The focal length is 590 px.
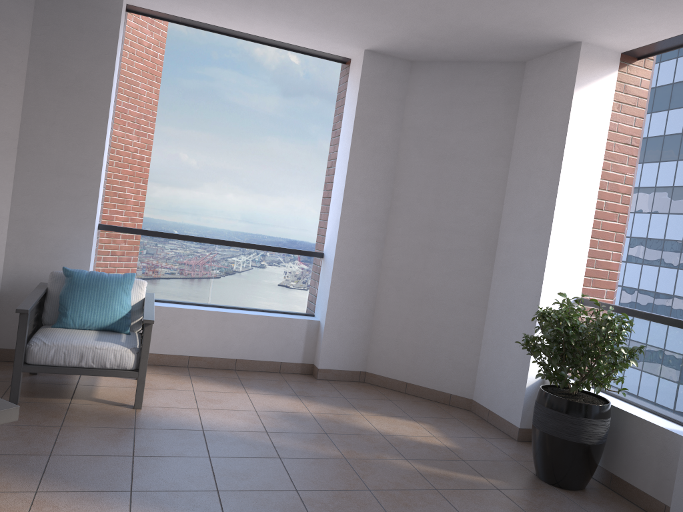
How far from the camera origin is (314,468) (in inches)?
130

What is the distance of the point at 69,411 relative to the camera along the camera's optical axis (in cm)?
364

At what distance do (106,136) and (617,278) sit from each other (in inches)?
160

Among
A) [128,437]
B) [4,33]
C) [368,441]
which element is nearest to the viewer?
[128,437]

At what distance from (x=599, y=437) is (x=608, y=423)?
0.38 ft

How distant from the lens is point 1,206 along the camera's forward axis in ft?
14.1

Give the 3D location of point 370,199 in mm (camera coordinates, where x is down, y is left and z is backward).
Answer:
(-504, -256, -5224)

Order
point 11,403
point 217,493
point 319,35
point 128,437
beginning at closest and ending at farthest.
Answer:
point 11,403 → point 217,493 → point 128,437 → point 319,35

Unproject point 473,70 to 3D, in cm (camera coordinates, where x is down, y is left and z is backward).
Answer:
(-156, -111, -498)

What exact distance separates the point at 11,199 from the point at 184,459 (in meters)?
2.48

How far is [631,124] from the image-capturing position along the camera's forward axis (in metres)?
4.38

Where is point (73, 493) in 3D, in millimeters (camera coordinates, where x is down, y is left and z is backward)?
(1068, 1206, -2657)

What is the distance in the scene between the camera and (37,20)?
4300 mm

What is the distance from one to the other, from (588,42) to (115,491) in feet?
13.4

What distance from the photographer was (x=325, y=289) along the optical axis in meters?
5.31

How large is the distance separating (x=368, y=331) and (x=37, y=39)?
349 cm

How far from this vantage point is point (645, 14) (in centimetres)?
359

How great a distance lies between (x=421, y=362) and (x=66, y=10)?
3.93 meters

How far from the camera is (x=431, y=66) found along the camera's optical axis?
515cm

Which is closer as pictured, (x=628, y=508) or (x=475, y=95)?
(x=628, y=508)

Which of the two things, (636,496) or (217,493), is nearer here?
(217,493)

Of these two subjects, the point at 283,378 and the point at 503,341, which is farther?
the point at 283,378

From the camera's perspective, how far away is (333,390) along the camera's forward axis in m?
4.96
